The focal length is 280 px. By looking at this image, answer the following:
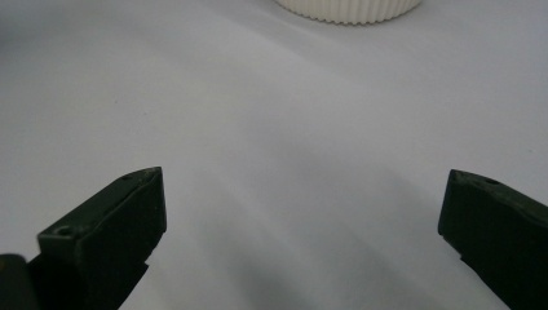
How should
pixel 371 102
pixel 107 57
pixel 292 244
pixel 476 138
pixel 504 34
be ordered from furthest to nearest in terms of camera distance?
pixel 107 57
pixel 504 34
pixel 371 102
pixel 476 138
pixel 292 244

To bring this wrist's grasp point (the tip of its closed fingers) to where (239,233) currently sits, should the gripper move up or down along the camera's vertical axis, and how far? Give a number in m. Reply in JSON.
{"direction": "down", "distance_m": 0.030}

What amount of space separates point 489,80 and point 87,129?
0.265m

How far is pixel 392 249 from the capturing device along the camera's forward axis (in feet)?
0.395

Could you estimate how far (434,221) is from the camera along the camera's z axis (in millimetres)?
126

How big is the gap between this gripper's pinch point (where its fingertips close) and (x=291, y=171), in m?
0.038

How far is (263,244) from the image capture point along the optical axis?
12.8cm

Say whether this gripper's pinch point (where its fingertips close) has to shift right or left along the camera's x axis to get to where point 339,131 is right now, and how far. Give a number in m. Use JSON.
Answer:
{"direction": "right", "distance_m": 0.030}

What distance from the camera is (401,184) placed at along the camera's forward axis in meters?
0.140

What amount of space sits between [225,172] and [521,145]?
15.7 cm

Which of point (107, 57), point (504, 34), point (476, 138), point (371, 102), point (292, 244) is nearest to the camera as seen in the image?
point (292, 244)

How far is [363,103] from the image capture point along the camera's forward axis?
0.578ft

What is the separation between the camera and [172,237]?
134 mm

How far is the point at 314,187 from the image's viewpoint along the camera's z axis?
14.3 centimetres

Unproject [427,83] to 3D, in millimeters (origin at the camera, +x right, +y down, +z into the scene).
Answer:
(100, -47, 182)

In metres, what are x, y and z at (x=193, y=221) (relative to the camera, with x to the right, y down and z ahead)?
(-0.040, 0.033, 0.138)

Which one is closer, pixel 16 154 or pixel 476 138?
pixel 476 138

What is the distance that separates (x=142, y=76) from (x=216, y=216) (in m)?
0.141

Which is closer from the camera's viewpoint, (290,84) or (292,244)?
(292,244)

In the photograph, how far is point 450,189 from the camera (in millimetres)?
84

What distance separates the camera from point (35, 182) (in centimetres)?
16.4

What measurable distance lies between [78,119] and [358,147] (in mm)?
189

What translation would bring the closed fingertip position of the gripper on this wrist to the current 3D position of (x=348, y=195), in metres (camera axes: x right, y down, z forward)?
(0.028, 0.014, 0.026)

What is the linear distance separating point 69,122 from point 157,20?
14.0cm

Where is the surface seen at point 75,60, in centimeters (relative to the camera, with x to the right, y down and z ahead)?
(-17.3, -8.3, 24.4)

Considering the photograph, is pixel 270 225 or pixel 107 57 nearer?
pixel 270 225

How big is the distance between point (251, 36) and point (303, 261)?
0.623 ft
